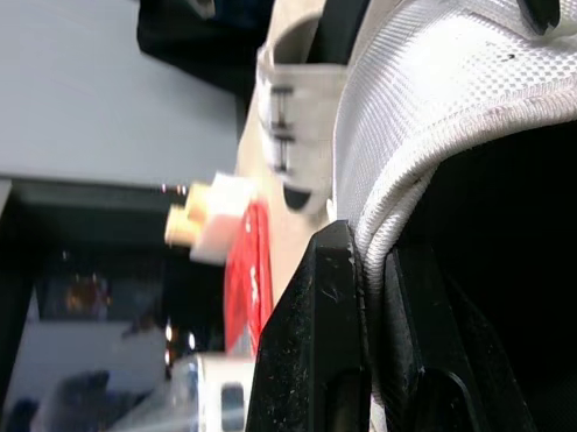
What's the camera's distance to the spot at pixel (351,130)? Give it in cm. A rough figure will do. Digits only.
12
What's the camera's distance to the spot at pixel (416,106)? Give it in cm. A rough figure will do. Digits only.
8
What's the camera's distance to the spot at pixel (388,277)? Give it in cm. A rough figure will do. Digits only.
7
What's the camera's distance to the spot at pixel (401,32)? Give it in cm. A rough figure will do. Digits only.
11
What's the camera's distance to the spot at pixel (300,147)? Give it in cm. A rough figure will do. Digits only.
32
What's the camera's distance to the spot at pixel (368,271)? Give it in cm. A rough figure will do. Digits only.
8
